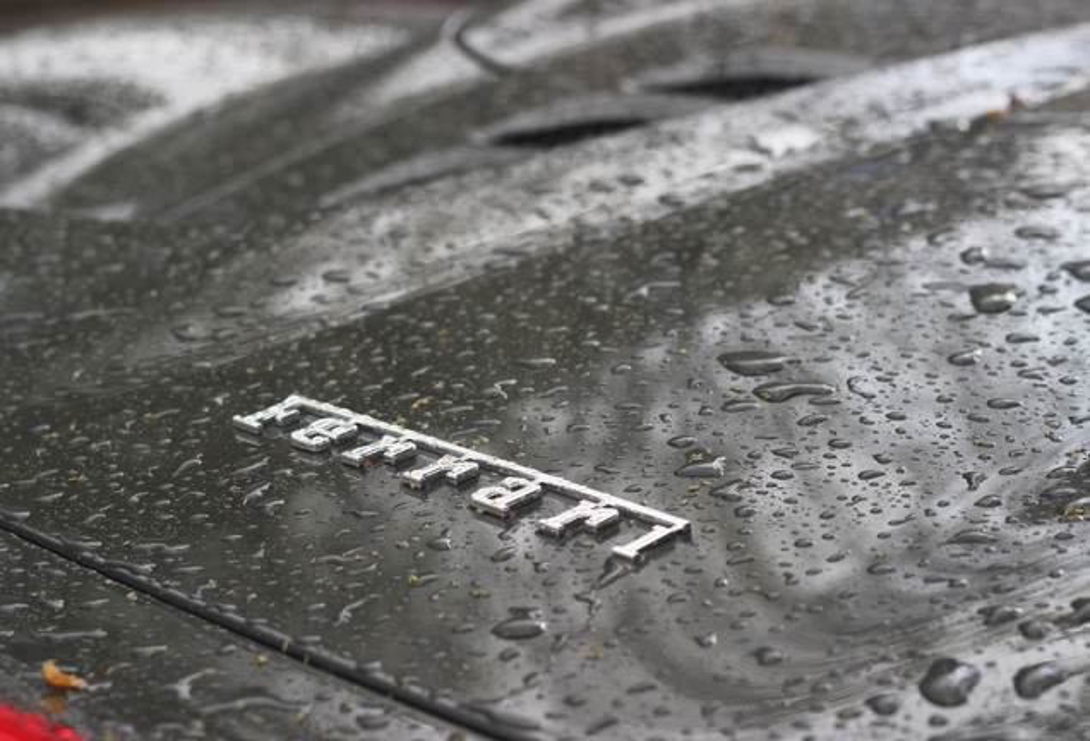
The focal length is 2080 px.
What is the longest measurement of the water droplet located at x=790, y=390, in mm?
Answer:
22 millimeters.
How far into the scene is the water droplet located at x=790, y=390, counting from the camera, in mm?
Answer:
577 millimeters.
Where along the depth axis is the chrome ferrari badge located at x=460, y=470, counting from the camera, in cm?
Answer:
55.4 centimeters.
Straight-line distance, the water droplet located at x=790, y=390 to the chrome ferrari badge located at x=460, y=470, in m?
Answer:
0.096 meters.
